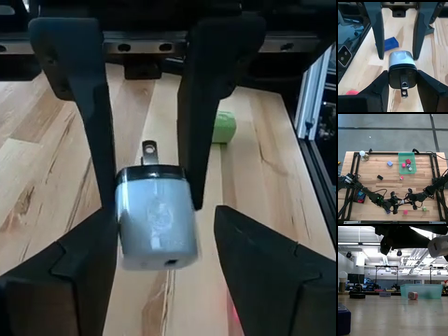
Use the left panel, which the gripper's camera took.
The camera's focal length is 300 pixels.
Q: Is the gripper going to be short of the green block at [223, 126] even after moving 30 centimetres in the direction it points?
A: nope
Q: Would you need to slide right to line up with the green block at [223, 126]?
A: yep
